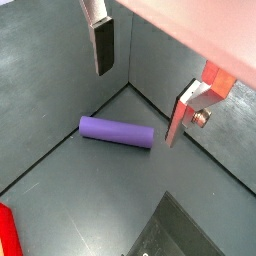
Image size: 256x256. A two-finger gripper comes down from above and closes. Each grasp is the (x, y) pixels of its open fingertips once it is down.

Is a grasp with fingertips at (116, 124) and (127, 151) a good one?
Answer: Yes

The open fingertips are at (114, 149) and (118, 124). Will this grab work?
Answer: Yes

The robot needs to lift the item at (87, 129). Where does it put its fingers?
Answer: [[111, 155], [121, 120]]

